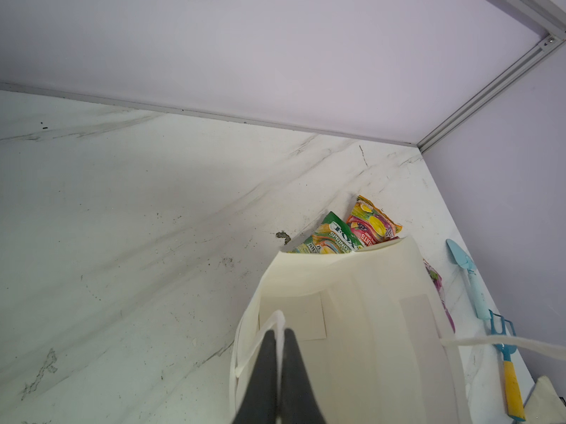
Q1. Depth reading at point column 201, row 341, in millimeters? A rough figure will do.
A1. approximately 356 mm

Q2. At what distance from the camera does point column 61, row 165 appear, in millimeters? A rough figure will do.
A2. approximately 378 mm

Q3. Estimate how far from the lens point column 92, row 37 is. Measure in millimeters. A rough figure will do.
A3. approximately 382 mm

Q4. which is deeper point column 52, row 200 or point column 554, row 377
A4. point column 554, row 377

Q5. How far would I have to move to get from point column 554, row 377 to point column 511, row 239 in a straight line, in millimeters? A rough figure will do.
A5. approximately 321 mm

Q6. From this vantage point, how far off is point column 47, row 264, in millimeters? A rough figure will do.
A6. approximately 323 mm

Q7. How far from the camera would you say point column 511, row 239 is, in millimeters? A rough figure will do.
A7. approximately 666 mm

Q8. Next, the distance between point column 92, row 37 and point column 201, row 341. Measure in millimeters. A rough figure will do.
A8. approximately 488 mm

